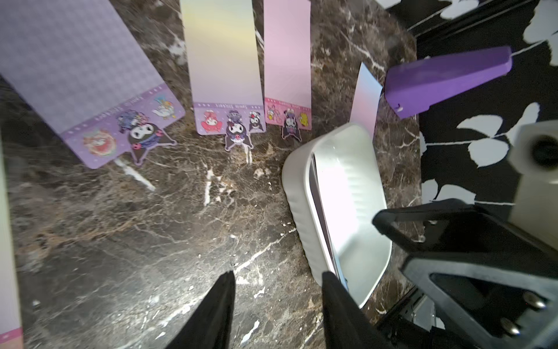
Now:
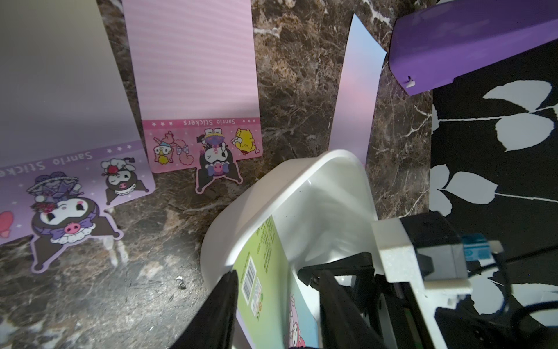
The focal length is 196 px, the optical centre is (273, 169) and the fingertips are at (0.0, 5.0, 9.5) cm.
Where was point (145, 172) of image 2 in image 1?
[263, 121]
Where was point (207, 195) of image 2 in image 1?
[285, 143]
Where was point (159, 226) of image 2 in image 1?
[264, 151]
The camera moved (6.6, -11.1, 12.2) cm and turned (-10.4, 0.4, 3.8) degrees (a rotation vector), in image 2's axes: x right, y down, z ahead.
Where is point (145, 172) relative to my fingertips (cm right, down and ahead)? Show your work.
Match in image 1: (263, 121)
Lens distortion: small
Corrected for the turn = (263, 121) rotated by (10.4, -0.4, -3.8) degrees = (256, 82)
Parallax in x = 256 - 145 = 111 px
Pixels from centre = 256 - 273 = -17 px
Depth = (focal length * move right - pixels from centre * move ahead) / parallax = (196 * 6.6 - (-17) * 12.2) / 111 = (1293.6 - (-207.4)) / 111 = 1501 / 111 = 13.5 cm
Right of the camera = (x - centre x) * depth / focal length = (145 - 273) * 13.5 / 196 = -8.8 cm
Down from the camera = (y - centre y) * depth / focal length = (172 - 169) * 13.5 / 196 = 0.2 cm
Offset = (right, down, depth) - fingertips = (-8.8, 0.2, 13.5) - (0.0, 5.0, 9.5) = (-8.8, -4.8, 4.0) cm
If I closed now, would that point be between the fingertips? no
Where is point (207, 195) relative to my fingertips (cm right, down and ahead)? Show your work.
Match in image 1: (285, 143)
Lens distortion: small
Corrected for the turn = (285, 143) rotated by (10.4, -0.4, -3.8) degrees = (281, 105)
Parallax in y = 105 - 195 = -90 px
Pixels from centre = 105 - 169 = -64 px
Depth = (focal length * move down - pixels from centre * move ahead) / parallax = (196 * (-11.1) - (-64) * 12.2) / (-90) = (-2175.6 - (-780.8)) / (-90) = -1394.8 / (-90) = 15.5 cm
Right of the camera = (x - centre x) * depth / focal length = (207 - 273) * 15.5 / 196 = -5.2 cm
Down from the camera = (y - centre y) * depth / focal length = (195 - 169) * 15.5 / 196 = 2.1 cm
Offset = (right, down, depth) - fingertips = (-5.2, 2.1, 15.5) - (0.0, 5.0, 9.5) = (-5.2, -2.9, 6.0) cm
If I closed now, would that point be between the fingertips? no
